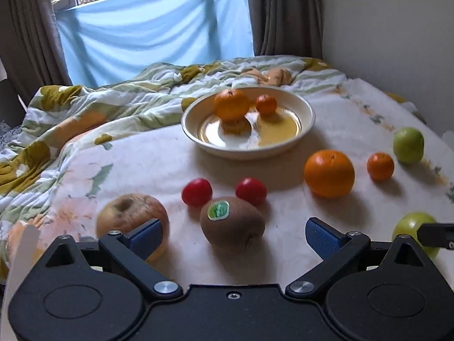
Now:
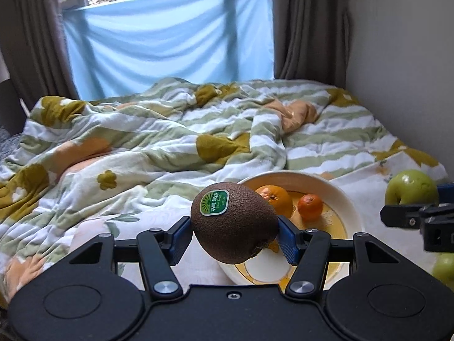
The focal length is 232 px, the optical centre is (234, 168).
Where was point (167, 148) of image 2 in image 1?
[156, 111]
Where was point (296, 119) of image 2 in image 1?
[272, 81]
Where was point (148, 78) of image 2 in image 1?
[137, 67]
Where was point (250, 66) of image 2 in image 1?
[231, 48]
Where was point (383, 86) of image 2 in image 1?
[354, 51]
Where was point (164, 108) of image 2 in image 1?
[154, 86]
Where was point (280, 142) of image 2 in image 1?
hidden
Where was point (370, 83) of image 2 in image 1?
[343, 51]
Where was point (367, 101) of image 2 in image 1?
[342, 66]
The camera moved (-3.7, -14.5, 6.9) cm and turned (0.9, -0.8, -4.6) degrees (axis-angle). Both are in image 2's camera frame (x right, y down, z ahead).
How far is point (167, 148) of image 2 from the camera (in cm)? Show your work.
In image 1: (156, 111)
Lens distortion: too large to triangulate
Depth ~ 69.8 cm
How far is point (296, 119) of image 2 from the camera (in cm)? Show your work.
In image 1: (272, 81)
Lens distortion: too large to triangulate
Depth ~ 83.8 cm
